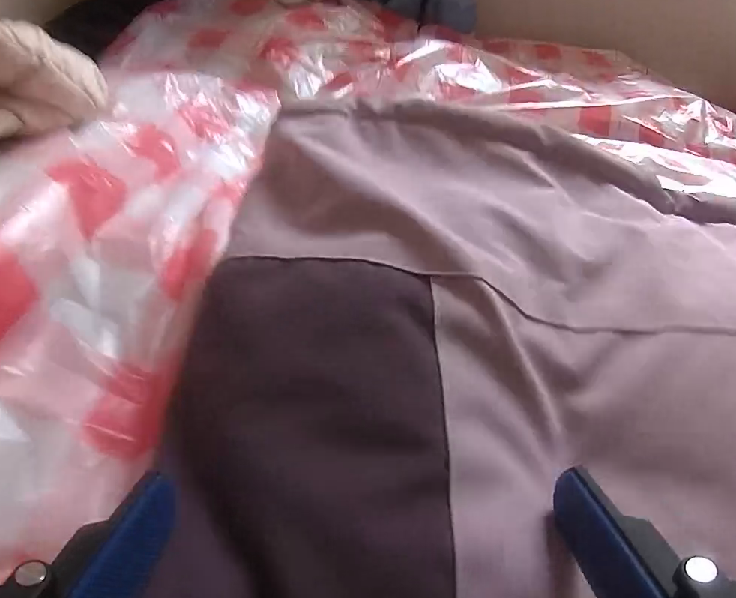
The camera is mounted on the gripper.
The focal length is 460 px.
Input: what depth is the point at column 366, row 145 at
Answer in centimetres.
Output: 21.0 centimetres
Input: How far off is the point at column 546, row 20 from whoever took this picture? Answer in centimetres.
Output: 86.3 centimetres
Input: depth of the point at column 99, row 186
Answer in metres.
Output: 0.263 metres
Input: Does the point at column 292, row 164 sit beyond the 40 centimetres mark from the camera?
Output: nope
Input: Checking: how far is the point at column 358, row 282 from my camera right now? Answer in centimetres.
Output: 14.6 centimetres
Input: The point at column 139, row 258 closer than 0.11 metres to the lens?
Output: nope
